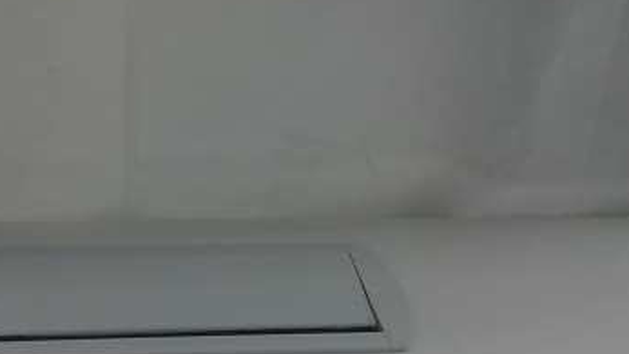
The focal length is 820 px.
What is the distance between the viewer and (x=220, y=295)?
49.0 cm

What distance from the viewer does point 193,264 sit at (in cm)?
52.1

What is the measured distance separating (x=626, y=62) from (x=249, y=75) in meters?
0.257

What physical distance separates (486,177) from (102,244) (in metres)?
0.278

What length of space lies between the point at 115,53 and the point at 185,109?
0.059m

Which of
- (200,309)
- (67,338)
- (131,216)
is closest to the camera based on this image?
(67,338)

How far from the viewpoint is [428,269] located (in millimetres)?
540

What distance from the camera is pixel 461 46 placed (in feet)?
1.836

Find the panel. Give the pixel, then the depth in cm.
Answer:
(96, 300), 47.3 cm

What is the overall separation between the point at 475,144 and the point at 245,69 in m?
0.175

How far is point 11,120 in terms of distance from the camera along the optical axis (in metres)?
0.528

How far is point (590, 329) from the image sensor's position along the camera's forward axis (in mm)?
489

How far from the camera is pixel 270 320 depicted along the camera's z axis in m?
0.470

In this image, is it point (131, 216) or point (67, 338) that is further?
point (131, 216)

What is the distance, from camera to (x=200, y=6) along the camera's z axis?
514mm

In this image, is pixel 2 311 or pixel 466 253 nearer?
pixel 2 311

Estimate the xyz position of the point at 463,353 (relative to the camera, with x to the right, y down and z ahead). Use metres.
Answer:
(0.082, 0.097, 0.458)

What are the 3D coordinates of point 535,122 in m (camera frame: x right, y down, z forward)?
(0.154, -0.038, 0.594)
